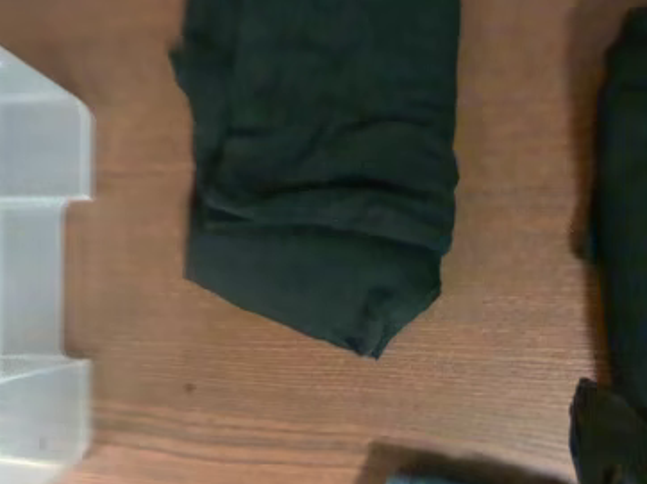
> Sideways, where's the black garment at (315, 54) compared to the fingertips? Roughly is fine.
4cm to the right.
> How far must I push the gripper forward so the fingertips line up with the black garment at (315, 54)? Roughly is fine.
About 26cm.
